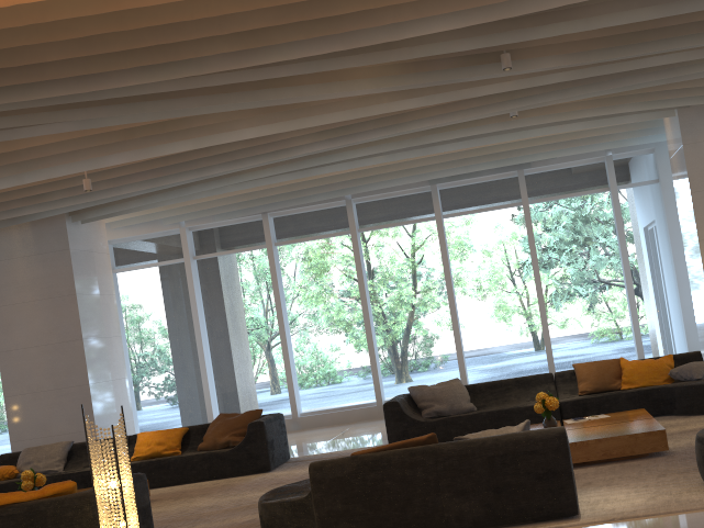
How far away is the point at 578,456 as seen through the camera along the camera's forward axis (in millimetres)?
7691

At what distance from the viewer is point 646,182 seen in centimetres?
1482

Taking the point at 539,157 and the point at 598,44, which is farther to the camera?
the point at 539,157

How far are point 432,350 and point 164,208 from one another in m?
4.77

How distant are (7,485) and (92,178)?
3.71 meters

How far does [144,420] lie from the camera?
1626 centimetres

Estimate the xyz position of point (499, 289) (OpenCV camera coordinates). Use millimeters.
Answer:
(2327, 399, 15256)

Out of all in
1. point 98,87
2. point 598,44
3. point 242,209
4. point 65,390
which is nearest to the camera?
point 98,87

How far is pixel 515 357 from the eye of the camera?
15157 millimetres

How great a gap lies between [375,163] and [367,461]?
699 centimetres

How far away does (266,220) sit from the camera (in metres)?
15.8

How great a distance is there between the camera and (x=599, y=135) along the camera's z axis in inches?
553

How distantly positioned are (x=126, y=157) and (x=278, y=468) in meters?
3.76

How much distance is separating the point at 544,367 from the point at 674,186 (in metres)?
3.54

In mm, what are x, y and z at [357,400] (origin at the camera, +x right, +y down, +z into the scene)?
(93, 2185, 15605)

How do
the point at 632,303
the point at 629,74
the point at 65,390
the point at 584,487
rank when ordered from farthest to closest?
the point at 632,303, the point at 65,390, the point at 629,74, the point at 584,487

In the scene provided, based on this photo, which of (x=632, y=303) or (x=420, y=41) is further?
(x=632, y=303)

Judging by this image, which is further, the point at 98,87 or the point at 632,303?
the point at 632,303

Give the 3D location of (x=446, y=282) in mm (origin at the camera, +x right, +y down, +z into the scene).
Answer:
(1484, 293, 15198)

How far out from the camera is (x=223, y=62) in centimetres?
758

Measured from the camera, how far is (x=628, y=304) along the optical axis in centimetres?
1478

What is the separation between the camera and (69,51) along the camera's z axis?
24.1 feet

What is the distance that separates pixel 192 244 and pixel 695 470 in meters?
10.9
